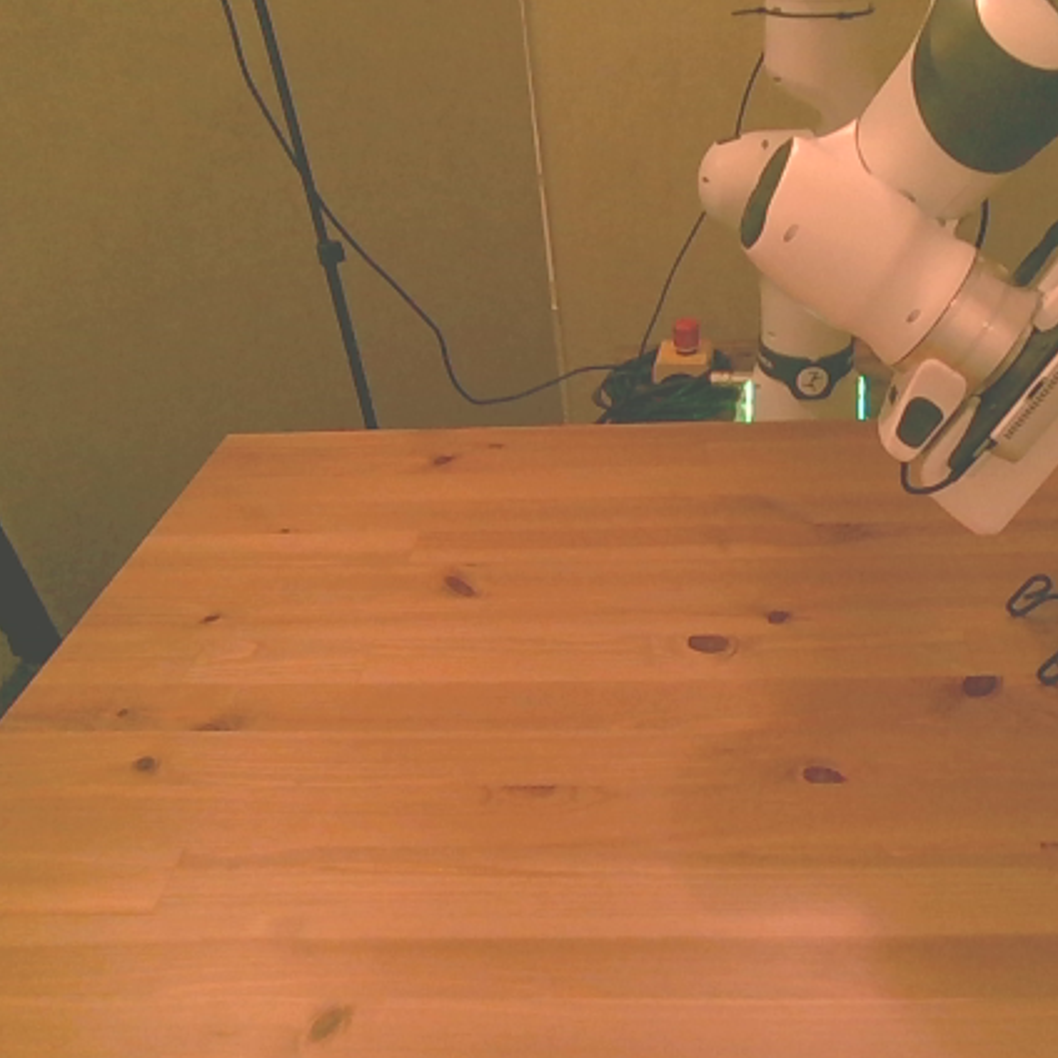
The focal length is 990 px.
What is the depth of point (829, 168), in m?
0.58
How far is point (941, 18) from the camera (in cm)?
54.2
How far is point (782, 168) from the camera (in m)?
0.57
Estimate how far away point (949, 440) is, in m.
0.61
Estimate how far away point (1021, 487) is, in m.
0.63
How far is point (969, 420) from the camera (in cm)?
60.8
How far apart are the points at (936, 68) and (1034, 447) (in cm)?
23.3
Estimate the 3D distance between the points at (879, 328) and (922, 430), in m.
0.07
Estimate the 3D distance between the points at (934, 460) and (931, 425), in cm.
2.6
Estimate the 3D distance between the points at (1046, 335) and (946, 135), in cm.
13.4
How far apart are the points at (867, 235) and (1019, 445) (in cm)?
16.6
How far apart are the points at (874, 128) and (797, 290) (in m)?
0.11
